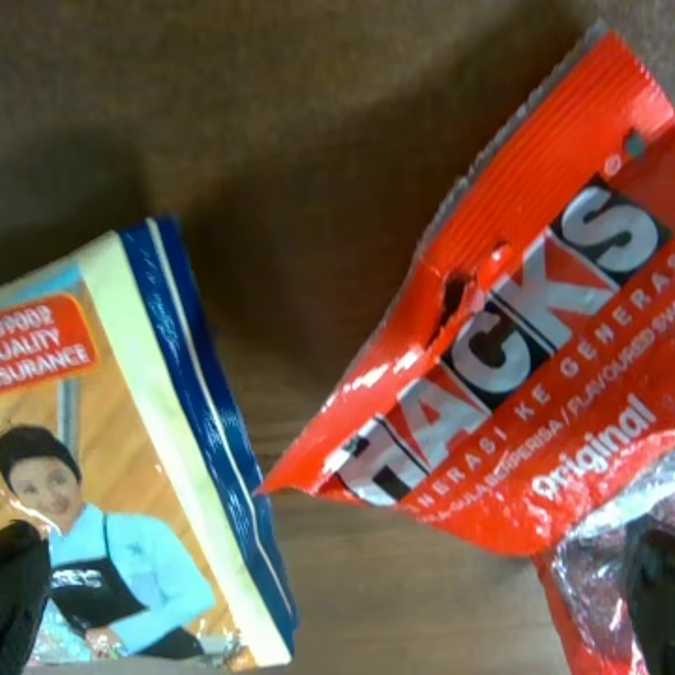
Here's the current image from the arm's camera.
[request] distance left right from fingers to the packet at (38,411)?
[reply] 65 millimetres left
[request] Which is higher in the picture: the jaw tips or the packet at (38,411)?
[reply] the packet at (38,411)
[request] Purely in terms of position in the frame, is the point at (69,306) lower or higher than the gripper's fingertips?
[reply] higher
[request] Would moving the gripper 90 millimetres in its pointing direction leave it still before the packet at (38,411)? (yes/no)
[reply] no
